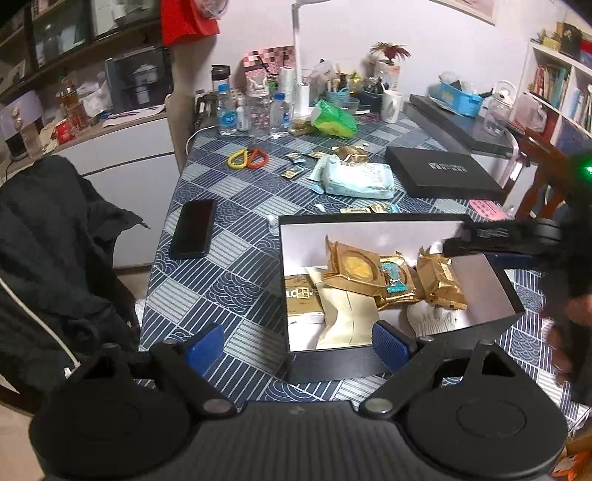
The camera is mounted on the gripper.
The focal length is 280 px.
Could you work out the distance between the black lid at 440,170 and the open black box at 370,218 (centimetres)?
41.2
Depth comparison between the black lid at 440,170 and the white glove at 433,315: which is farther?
black lid
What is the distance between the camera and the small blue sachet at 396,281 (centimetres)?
38.9
